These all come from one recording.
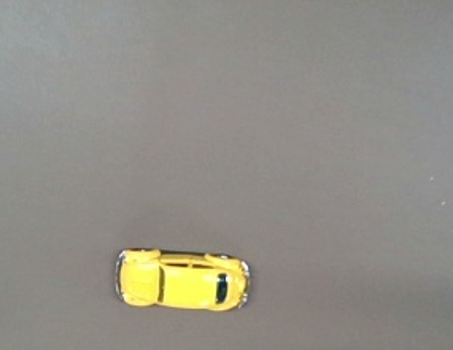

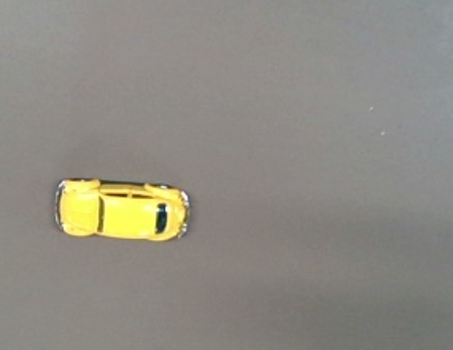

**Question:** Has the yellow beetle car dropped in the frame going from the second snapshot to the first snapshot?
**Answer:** yes

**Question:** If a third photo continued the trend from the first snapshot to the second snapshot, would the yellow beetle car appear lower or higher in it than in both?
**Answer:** higher

